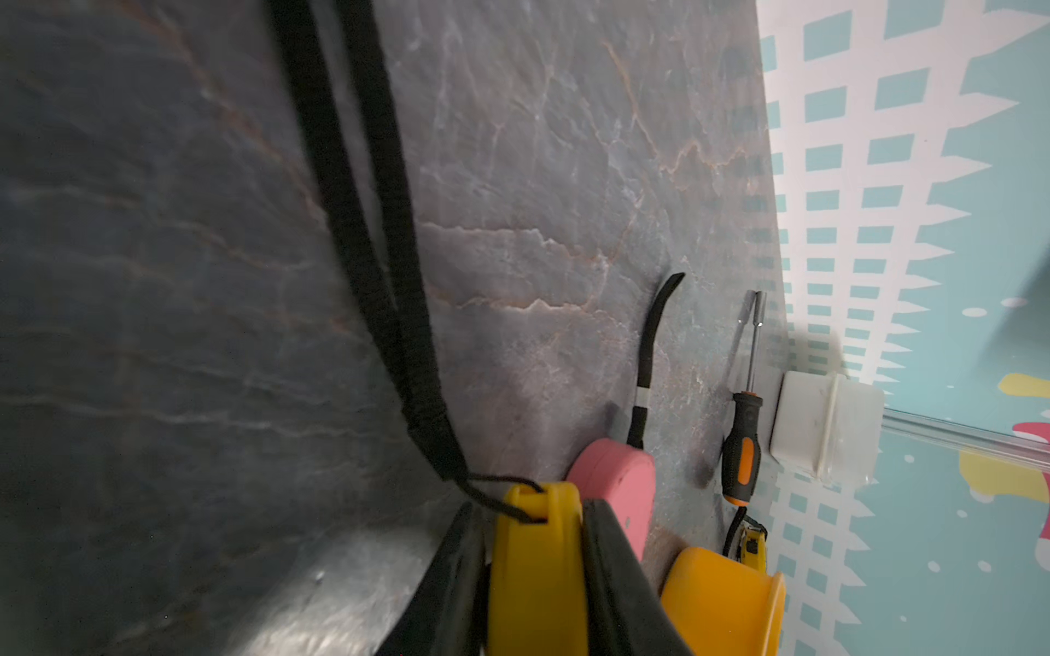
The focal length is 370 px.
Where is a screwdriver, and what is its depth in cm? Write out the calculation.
Location: (741, 452)
Edge pixels: (735, 505), (761, 291)
Span in the image = √((761 − 735)² + (505 − 291)²) = 216 px
Actual span ≈ 19.8 cm
Depth = focal length × actual span ÷ span in the image = 370 × 19.8 ÷ 216 = 33.9 cm
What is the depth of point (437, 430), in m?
0.098
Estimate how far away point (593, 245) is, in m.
0.149
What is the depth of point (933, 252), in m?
0.417
